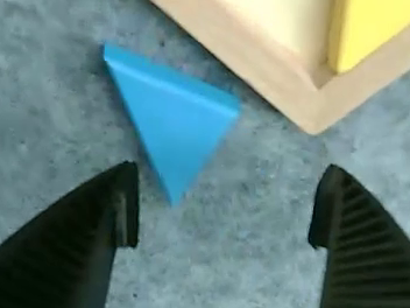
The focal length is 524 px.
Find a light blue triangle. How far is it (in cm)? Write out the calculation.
Pixel: (174, 107)
Edge pixels: (134, 125), (217, 87)
Apparent size = √((217 − 134)² + (125 − 87)²) = 91 px
Actual size ≈ 2.1 cm
Distance from the camera = focal length × actual size / apparent size = 524 × 2.1 / 91 = 12.1 cm
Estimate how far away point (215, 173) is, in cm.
14.1
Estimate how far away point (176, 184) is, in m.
0.131
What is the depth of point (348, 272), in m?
0.088
